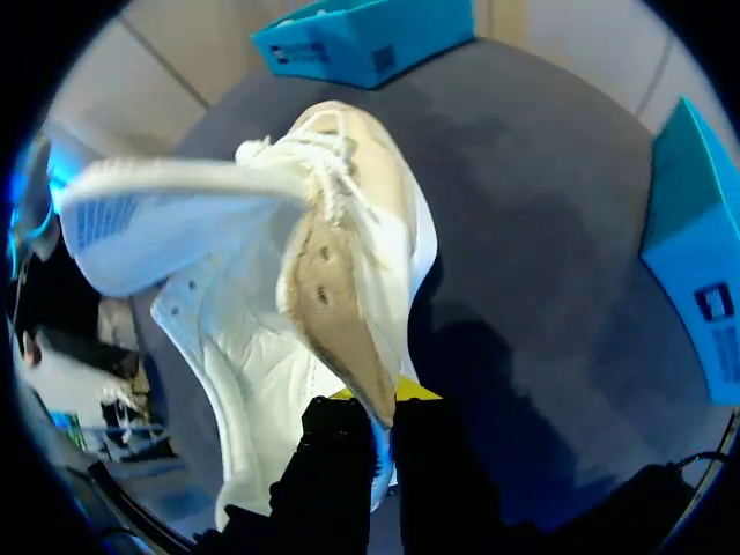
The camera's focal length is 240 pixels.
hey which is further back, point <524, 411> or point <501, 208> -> Point <501, 208>.
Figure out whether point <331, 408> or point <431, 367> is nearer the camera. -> Point <331, 408>.
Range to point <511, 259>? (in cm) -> Roughly 18.7 cm.
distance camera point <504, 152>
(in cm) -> Roughly 21.0 cm.
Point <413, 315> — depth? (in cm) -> Roughly 19.7 cm.
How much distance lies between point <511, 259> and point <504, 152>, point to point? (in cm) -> Roughly 12.4 cm.
